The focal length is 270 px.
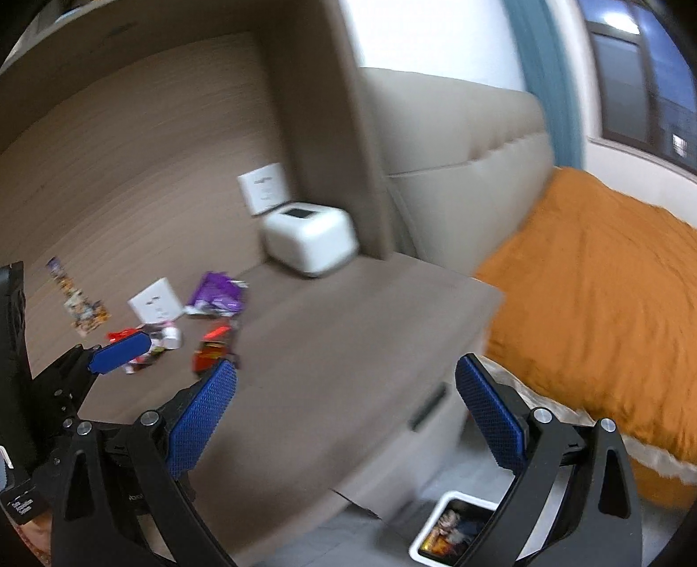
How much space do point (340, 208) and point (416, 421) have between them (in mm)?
362

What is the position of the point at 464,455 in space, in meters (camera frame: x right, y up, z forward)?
(0.426, -0.625, 0.779)

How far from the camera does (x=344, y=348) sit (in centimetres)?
32.0

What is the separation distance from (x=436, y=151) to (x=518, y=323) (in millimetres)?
466

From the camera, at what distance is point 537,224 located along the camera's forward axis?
906mm

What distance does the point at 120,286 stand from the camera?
364mm

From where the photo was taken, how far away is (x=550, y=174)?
1217mm

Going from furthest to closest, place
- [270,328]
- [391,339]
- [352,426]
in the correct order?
[270,328]
[391,339]
[352,426]

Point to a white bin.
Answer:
[452, 530]

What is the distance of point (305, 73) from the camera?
0.334 m

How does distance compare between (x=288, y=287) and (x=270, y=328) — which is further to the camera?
(x=288, y=287)

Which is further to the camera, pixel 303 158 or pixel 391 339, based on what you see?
pixel 303 158

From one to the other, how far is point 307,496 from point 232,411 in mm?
136

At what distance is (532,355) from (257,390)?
0.583 meters

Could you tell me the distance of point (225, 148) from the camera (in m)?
0.420

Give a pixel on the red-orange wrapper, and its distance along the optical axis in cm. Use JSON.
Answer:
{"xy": [212, 343], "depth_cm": 32.2}

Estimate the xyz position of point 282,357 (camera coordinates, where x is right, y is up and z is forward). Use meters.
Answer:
(-0.082, -0.093, 0.326)

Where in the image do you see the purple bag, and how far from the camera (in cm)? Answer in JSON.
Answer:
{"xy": [217, 298], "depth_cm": 39.1}

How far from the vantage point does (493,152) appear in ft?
2.394

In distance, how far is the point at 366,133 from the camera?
1.120ft
